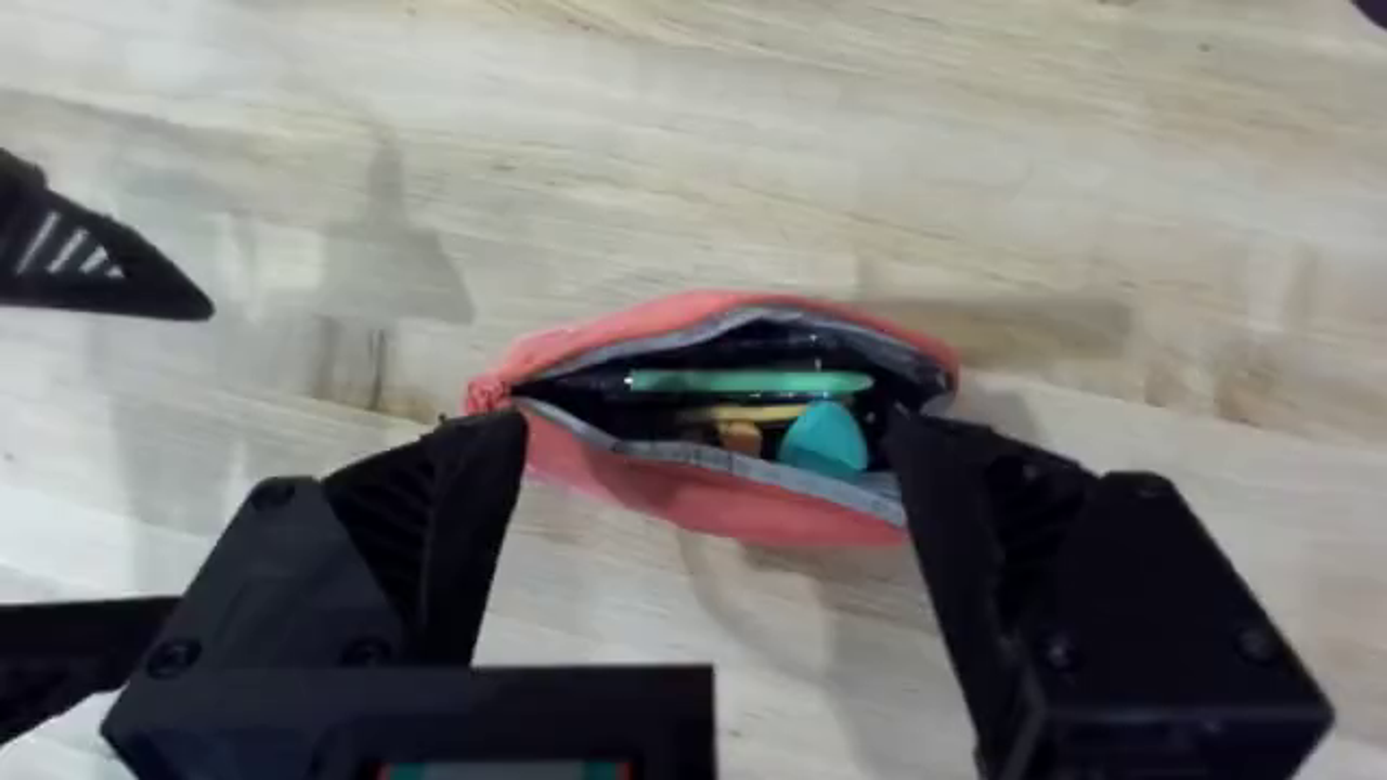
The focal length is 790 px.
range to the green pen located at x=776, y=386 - 37.1 cm.
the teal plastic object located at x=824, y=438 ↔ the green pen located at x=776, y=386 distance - 3.4 cm.
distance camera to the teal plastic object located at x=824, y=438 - 37.6 cm.
